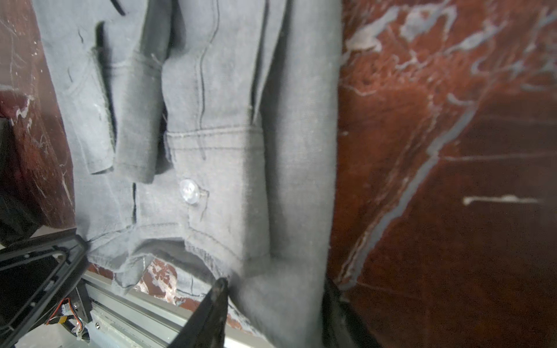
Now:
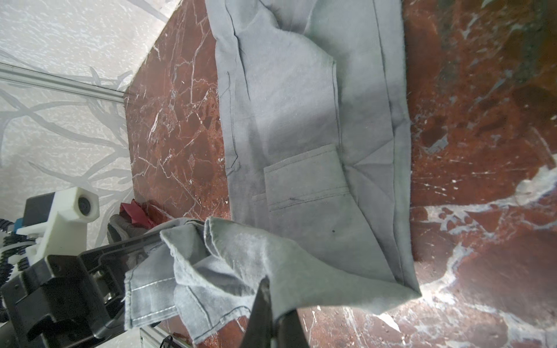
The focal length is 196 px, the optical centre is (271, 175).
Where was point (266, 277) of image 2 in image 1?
moved
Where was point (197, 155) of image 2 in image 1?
out of view
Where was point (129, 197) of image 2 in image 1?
out of view
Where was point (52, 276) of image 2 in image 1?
out of view
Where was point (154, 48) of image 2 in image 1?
out of view
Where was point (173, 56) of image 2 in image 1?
out of view
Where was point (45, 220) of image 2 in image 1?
out of view
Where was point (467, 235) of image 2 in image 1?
out of view
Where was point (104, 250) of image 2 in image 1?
moved
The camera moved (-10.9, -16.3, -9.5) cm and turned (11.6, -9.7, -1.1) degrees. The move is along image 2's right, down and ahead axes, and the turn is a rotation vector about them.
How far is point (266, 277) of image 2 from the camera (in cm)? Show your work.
Same point in image 1: it moved, so can't triangulate
Depth by eye ~ 9.4 cm
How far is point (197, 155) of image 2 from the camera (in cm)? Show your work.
Same point in image 1: out of view, so can't triangulate
Depth by eye ~ 39.9 cm
